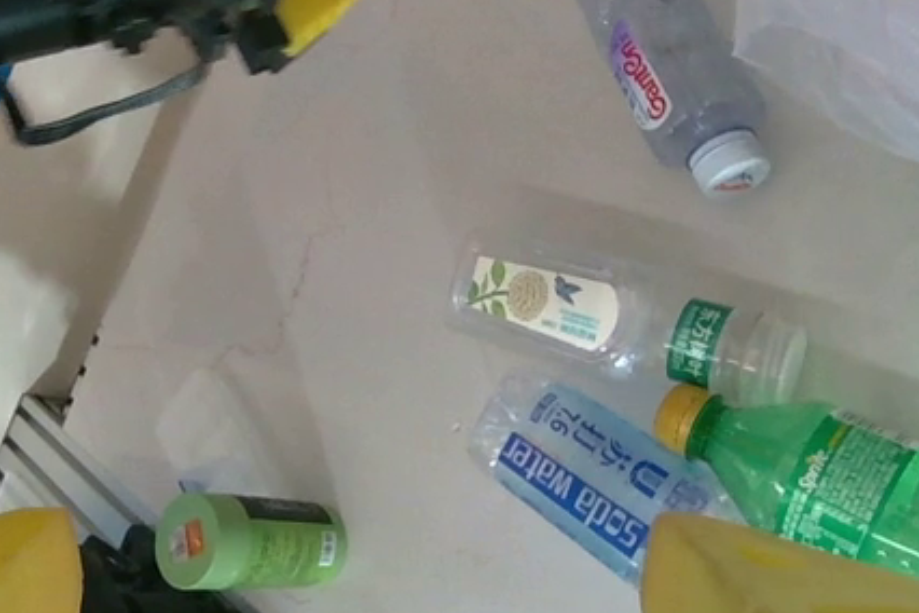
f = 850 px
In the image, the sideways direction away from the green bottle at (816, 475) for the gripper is left.
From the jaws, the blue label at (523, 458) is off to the right as seen in the photo.
